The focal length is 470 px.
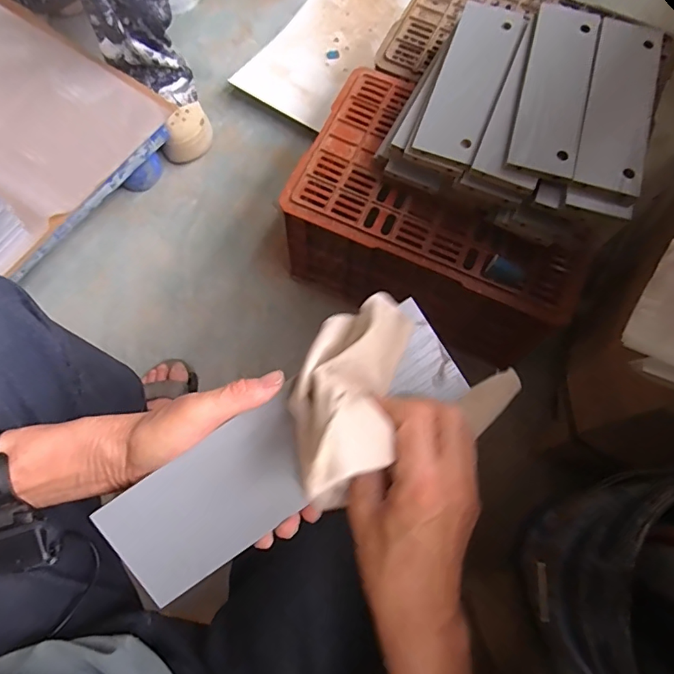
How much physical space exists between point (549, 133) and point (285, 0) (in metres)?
0.817

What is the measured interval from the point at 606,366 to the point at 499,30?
47.7 cm

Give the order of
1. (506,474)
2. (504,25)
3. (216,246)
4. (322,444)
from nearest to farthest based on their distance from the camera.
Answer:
(322,444) < (504,25) < (506,474) < (216,246)

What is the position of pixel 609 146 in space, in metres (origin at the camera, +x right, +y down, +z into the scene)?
(0.328, -0.228, 0.575)

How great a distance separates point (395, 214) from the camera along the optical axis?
0.702 meters

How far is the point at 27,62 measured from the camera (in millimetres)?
873

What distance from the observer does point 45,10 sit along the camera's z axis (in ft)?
3.584

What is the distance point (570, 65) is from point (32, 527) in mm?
756

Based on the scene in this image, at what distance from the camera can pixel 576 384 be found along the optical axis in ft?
2.093

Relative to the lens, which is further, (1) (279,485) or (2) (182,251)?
(2) (182,251)

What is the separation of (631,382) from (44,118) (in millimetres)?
1015

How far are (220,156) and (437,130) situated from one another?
53.0cm

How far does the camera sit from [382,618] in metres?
0.273

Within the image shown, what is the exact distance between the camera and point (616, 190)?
566 mm

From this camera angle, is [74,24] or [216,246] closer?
[216,246]

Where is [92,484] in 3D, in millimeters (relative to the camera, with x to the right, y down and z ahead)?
(-173, 105, 334)

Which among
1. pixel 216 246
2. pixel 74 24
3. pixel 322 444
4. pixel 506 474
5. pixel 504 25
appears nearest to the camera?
pixel 322 444

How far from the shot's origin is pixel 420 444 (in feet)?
0.915

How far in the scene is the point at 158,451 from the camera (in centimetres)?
31.4

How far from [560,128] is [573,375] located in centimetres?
31.9

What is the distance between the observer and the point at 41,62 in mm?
872

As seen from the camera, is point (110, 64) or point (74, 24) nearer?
point (110, 64)

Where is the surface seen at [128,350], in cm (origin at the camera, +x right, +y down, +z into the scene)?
(-37.6, 2.5, 86.2)
